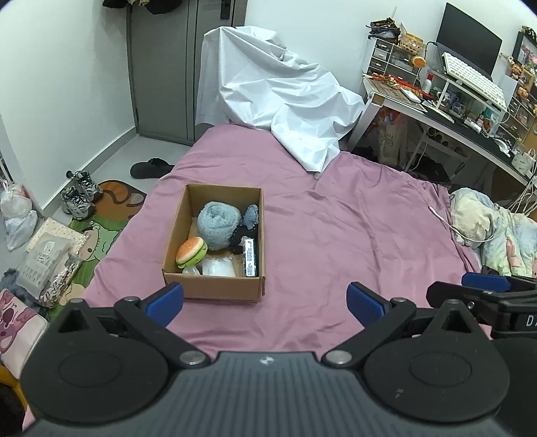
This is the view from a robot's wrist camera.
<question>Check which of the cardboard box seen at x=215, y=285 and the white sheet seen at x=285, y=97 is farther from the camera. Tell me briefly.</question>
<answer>The white sheet, by depth.</answer>
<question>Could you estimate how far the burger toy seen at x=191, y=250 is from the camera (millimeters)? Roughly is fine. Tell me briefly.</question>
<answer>393 mm or so.</answer>
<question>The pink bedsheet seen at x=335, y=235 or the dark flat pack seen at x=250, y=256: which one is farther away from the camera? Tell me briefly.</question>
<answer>I'd go with the pink bedsheet.</answer>
